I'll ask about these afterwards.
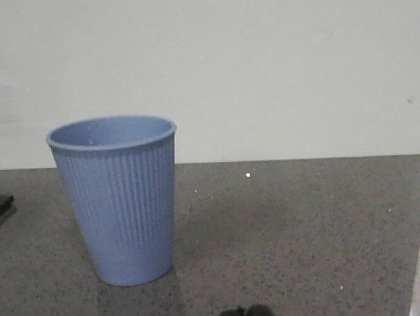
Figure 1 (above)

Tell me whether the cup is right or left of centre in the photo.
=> left
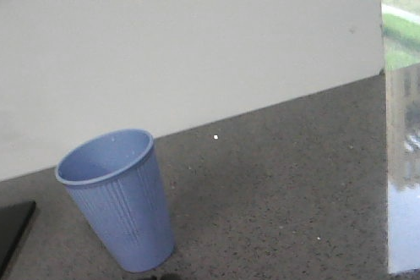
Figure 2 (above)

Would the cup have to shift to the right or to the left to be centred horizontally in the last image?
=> right
